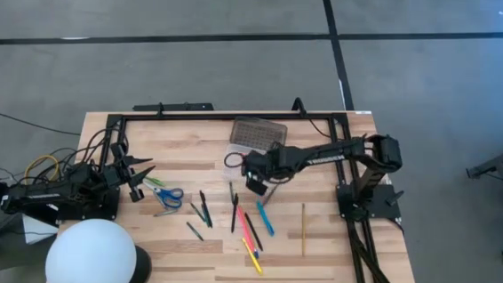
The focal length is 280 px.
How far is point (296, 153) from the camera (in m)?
0.76
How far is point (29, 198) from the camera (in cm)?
86.2
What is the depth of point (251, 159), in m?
0.81
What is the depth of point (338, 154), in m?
0.69
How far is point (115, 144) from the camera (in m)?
0.82
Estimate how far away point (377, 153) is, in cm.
69.5
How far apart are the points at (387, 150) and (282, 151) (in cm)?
25.2
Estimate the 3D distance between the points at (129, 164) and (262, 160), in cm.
38.7
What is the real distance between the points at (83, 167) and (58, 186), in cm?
15.7
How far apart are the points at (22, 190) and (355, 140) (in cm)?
94.8
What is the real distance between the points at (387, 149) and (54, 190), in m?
0.93
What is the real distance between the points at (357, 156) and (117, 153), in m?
0.64
